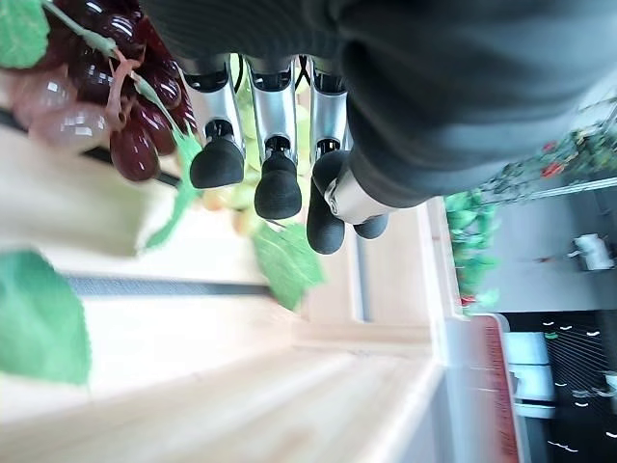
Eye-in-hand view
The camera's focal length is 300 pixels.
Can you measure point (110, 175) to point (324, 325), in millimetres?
~203 millimetres
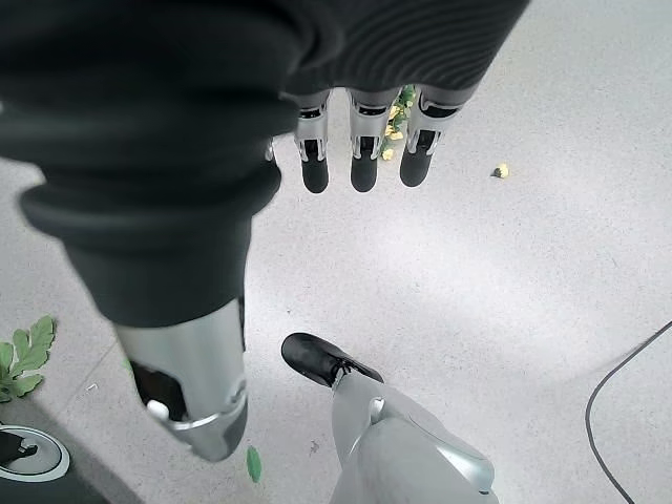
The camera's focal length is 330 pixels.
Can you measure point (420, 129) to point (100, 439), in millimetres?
~697 millimetres
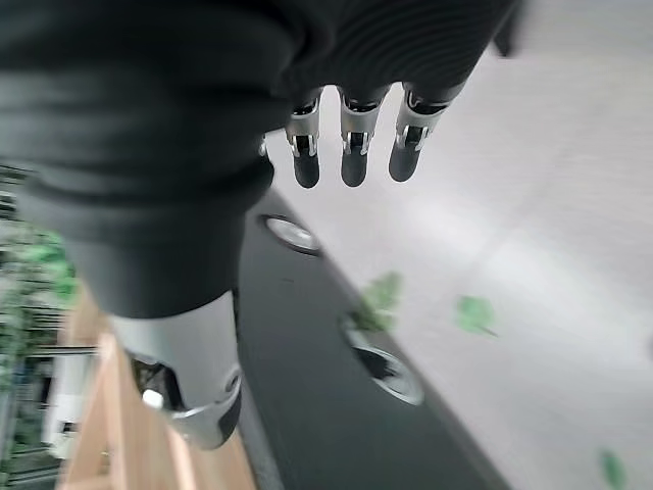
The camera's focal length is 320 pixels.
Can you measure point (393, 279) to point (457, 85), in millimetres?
~744 millimetres
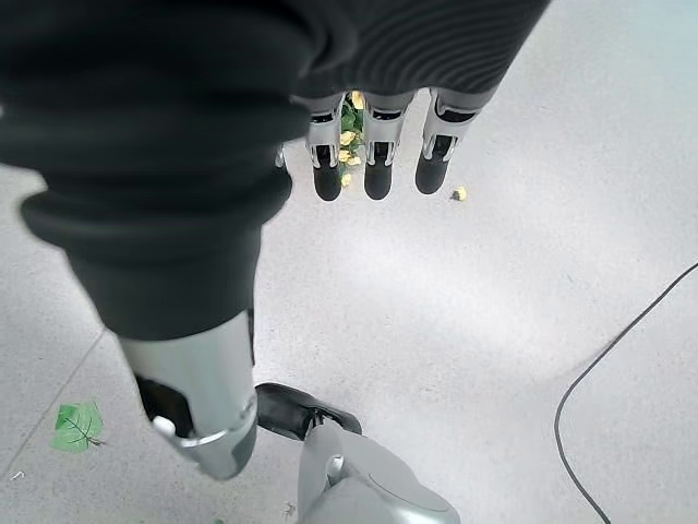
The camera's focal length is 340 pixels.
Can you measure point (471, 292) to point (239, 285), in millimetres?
~611 millimetres
